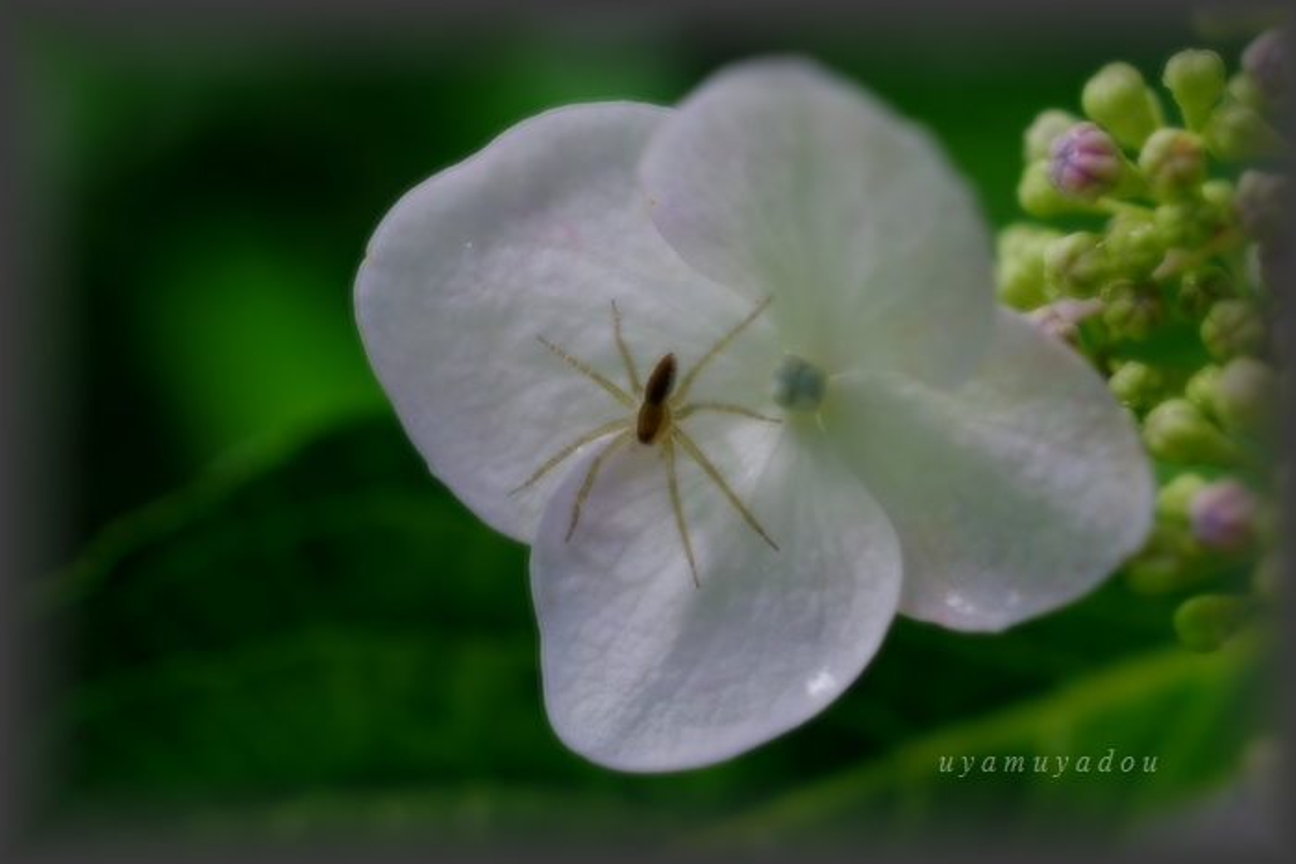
* **lens-to-white petal at (x=526, y=289) distance:** 8.7 centimeters
* **camera depth of the small spider at (x=654, y=424):** 8.7 centimeters
* **deeper of the flower bud cluster at (x=1176, y=298) and pixel (x=224, y=687):** pixel (x=224, y=687)
* **depth to the white hydrangea flower at (x=828, y=359):** 8.5 centimeters
